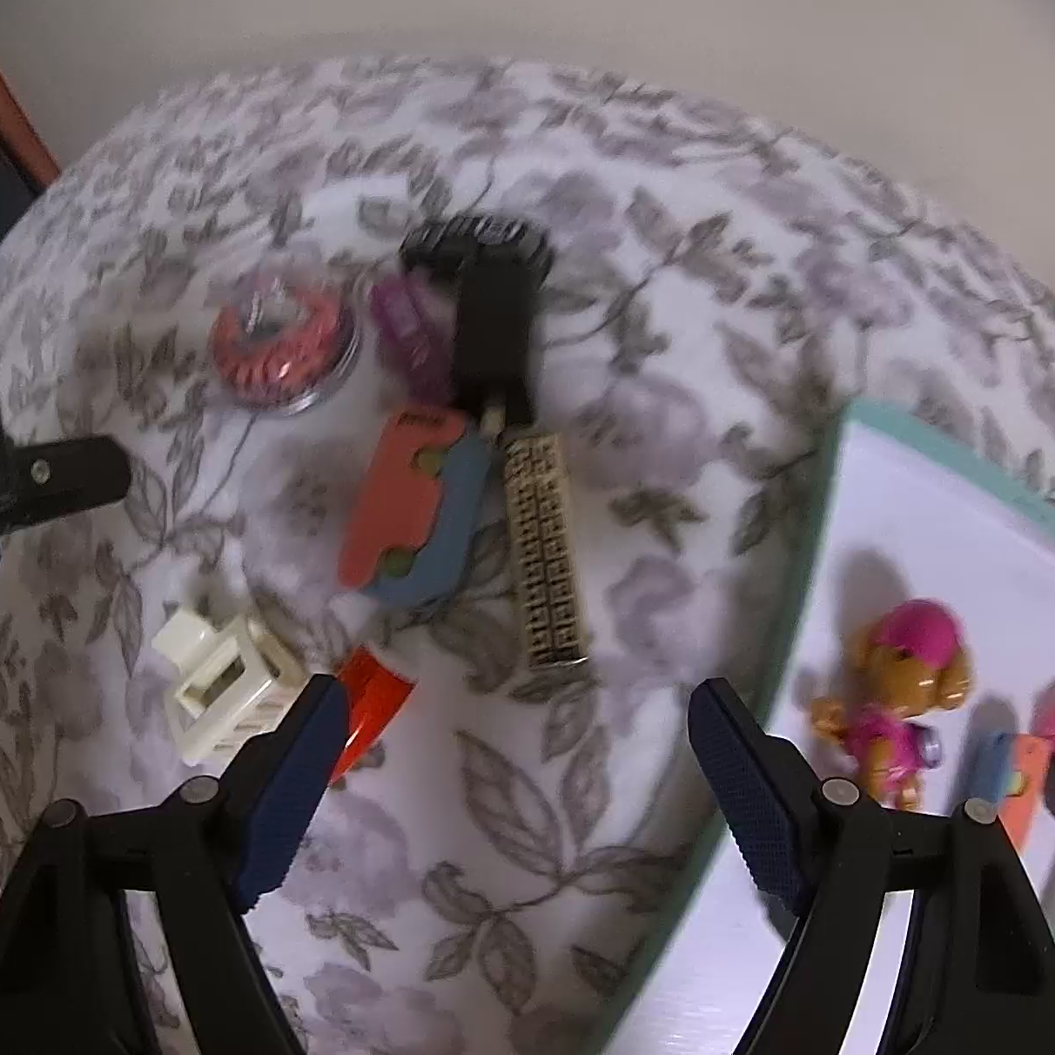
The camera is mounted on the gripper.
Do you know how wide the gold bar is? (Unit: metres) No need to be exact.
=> 0.02 m
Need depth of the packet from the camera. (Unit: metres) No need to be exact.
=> 0.16 m
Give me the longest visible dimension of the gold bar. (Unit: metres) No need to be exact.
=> 0.08 m
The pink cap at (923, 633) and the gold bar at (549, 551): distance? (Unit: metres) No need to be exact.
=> 0.13 m
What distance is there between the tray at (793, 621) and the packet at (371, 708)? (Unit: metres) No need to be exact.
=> 0.14 m
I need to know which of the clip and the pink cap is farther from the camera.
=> The clip
